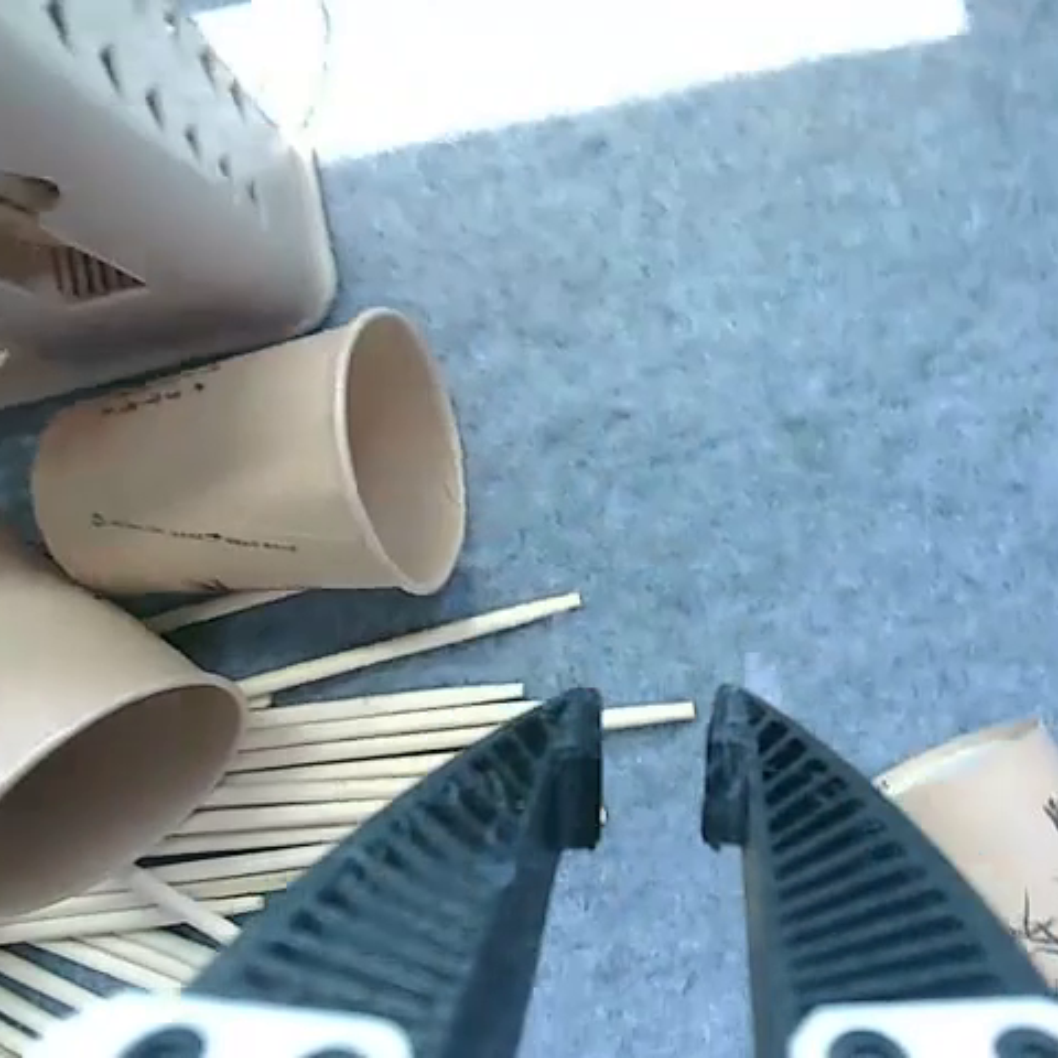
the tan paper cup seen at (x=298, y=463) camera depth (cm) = 22
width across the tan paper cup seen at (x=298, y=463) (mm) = 56
